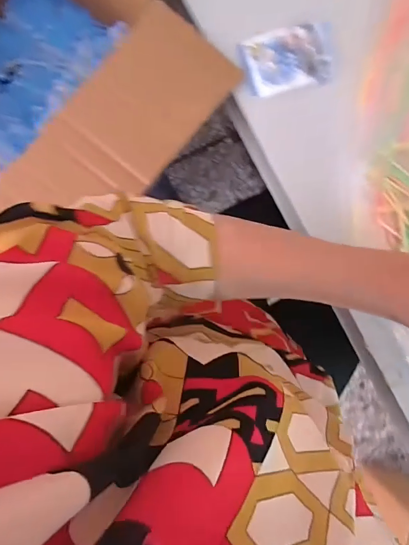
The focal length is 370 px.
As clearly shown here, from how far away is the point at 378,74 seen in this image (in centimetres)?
41.1

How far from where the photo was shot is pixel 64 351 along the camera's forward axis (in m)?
0.135

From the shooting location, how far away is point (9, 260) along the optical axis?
6.62 inches

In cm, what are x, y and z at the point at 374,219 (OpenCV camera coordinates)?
(18.4, -5.8, 39.9)

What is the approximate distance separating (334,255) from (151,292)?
0.115 metres

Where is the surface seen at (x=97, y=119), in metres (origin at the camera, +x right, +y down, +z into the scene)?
(-0.112, -0.160, 0.386)

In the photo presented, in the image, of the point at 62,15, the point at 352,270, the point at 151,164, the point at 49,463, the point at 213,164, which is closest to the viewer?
the point at 49,463

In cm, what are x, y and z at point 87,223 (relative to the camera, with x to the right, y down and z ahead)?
(-6.7, -2.8, 21.0)

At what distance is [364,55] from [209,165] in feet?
2.220

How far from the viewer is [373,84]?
407mm

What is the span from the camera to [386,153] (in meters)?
0.405

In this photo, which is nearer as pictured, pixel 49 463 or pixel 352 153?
pixel 49 463

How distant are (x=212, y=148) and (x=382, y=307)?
91.8cm

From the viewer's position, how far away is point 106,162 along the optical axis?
15.21 inches

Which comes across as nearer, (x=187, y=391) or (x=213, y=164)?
(x=187, y=391)

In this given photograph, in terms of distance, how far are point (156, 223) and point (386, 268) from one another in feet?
0.460

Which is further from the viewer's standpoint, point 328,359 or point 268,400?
point 328,359

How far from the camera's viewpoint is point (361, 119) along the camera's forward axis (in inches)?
15.68

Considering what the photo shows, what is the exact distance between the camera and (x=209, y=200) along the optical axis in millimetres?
1067

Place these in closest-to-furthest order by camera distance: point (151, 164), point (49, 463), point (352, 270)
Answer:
point (49, 463) < point (352, 270) < point (151, 164)

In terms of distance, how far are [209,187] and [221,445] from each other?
96.9cm

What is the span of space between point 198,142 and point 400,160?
754 millimetres

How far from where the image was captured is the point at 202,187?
3.492 feet
